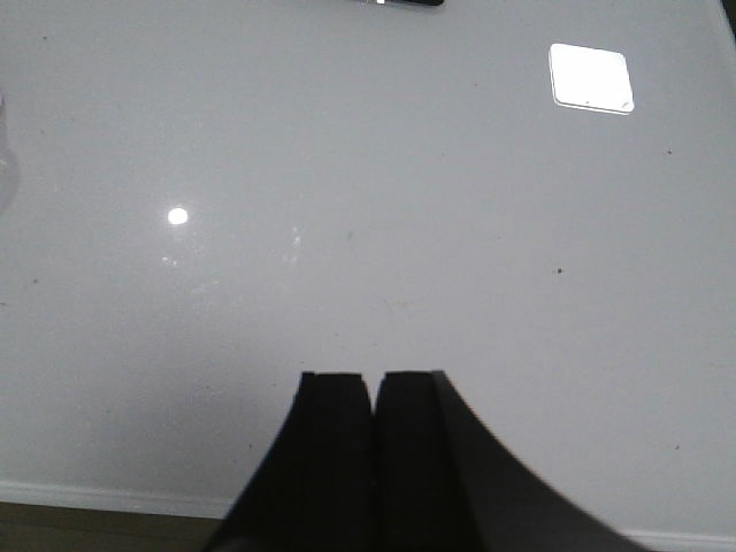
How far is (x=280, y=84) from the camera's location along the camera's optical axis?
45.5cm

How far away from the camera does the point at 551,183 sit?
0.441 m

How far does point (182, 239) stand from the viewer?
1.247 feet

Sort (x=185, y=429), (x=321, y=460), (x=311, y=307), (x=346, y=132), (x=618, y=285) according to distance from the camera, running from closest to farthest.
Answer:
(x=321, y=460)
(x=185, y=429)
(x=311, y=307)
(x=618, y=285)
(x=346, y=132)

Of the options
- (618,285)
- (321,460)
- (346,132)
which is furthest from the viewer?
(346,132)

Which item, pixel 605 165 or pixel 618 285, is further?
pixel 605 165

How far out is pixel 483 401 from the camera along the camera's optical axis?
0.353 m

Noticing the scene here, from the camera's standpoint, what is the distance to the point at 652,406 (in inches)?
14.39

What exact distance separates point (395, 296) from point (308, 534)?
0.311m

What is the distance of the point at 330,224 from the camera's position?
1.310 ft

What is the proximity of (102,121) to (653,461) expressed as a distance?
436mm

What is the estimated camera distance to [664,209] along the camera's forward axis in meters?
0.442

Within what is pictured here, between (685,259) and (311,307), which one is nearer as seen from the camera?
(311,307)

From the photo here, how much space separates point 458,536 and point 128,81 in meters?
0.448

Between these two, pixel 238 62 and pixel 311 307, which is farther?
pixel 238 62

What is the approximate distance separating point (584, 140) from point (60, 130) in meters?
0.402

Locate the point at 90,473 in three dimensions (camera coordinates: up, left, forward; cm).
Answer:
(-11.4, 14.8, 30.8)

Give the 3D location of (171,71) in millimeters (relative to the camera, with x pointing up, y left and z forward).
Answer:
(150, 151, 448)

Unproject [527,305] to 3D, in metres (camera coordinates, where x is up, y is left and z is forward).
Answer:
(-0.029, -0.111, 0.388)

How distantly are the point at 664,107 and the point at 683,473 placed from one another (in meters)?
0.309

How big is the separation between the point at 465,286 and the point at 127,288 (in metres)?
0.221

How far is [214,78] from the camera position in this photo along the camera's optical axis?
0.450 metres

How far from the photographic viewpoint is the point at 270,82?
0.455 metres
